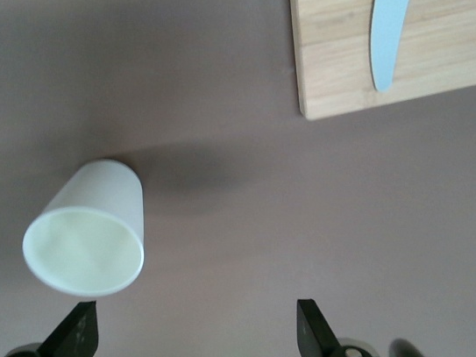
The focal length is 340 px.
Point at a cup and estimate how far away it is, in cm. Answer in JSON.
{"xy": [83, 244], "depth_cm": 26.4}
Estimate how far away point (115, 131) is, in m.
0.261
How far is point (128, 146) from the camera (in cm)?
26.9
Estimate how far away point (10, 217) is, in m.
0.294
